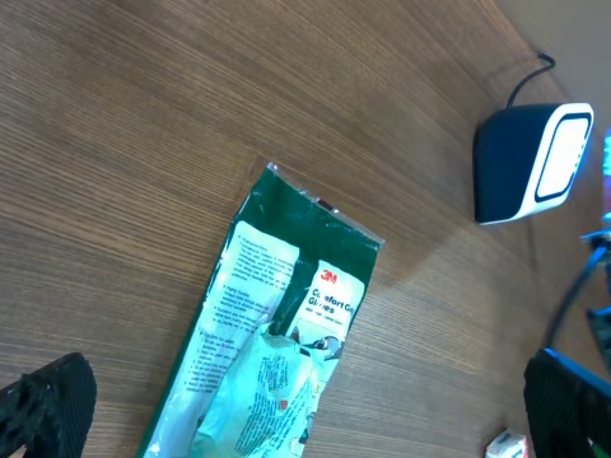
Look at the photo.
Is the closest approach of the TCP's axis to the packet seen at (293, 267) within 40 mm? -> No.
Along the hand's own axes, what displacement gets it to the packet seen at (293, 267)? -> Left 12 mm, then down 86 mm, then forward 189 mm.
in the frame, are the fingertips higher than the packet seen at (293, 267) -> No.
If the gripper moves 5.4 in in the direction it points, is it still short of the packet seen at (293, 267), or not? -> Yes.
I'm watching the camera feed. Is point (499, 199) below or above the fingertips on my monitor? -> Above.
